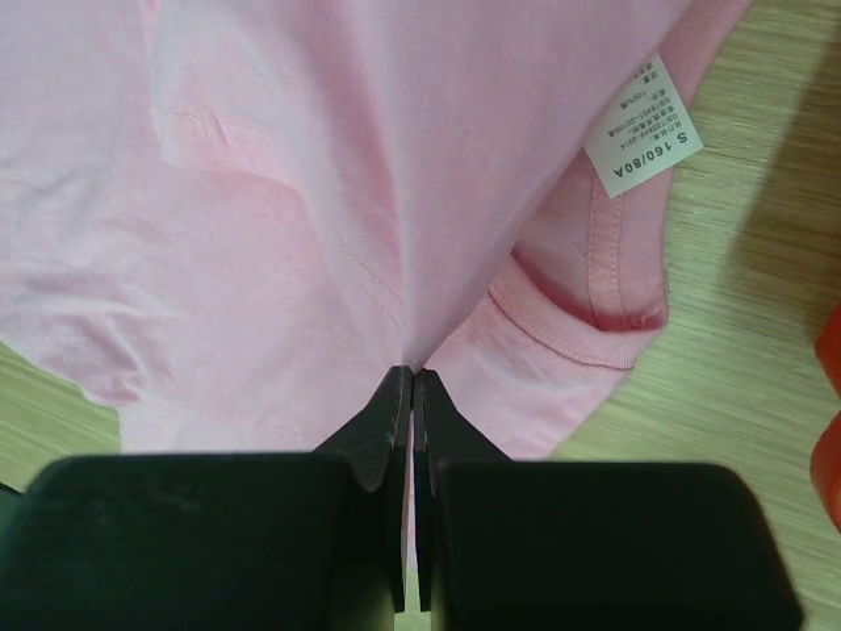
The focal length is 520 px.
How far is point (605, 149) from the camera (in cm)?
16.6
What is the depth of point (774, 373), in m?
0.180
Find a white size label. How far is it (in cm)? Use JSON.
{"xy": [644, 134], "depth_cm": 16.0}
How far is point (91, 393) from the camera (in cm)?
31.3
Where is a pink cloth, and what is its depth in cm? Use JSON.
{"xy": [270, 203], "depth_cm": 22.0}
